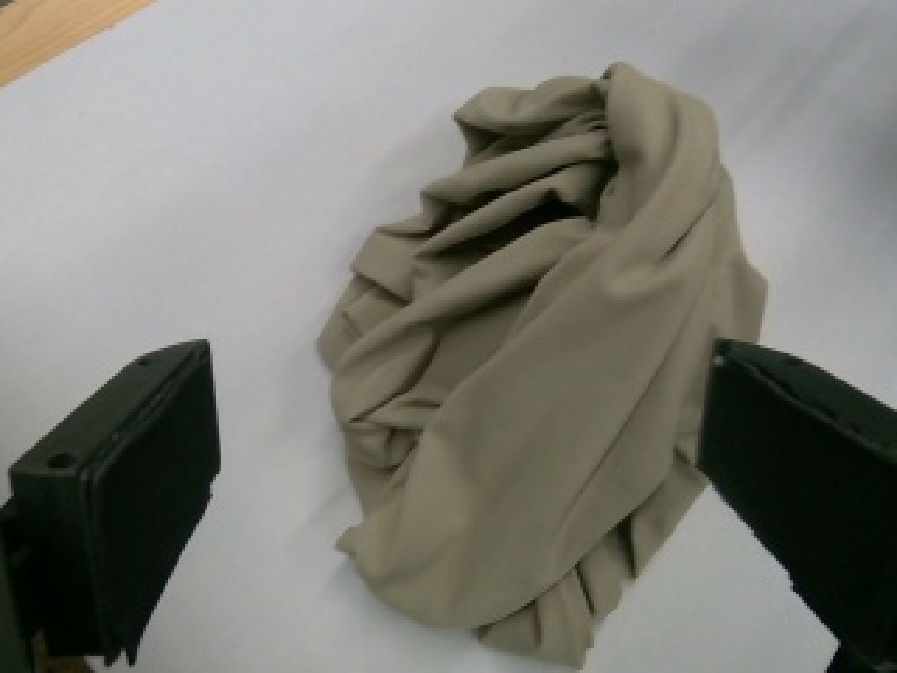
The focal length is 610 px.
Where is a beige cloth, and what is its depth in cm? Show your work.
Location: (539, 304)
Endpoints: (420, 617), (658, 81)
Apparent size = √((658 − 420)² + (617 − 81)²) = 586 px
Physical size ≈ 19.6 cm
Depth = focal length × physical size ÷ apparent size = 610 × 19.6 ÷ 586 = 20.4 cm
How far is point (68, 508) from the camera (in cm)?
6.1
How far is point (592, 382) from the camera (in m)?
0.185
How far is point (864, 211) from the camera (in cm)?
33.9
